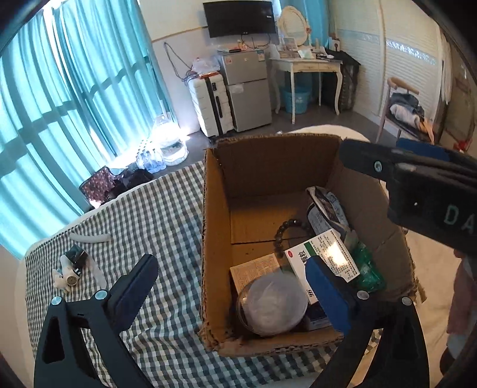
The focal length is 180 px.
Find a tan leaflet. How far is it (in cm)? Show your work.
Location: (253, 265)
Opposite edges: (233, 281), (279, 264)
Apparent size = √((279 − 233)² + (281 − 264)²) = 49 px
Physical size ≈ 7.1 cm
Distance = focal length × physical size ÷ apparent size = 180 × 7.1 ÷ 49 = 26.1 cm
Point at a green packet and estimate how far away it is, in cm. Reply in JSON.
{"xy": [368, 268], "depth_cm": 19.1}
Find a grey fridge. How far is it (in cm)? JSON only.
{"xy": [247, 89], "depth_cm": 137.4}
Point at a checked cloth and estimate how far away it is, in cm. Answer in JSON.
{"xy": [155, 209], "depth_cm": 40.9}
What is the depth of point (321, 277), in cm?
8.4
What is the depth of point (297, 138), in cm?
25.9
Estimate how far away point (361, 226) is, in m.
0.232
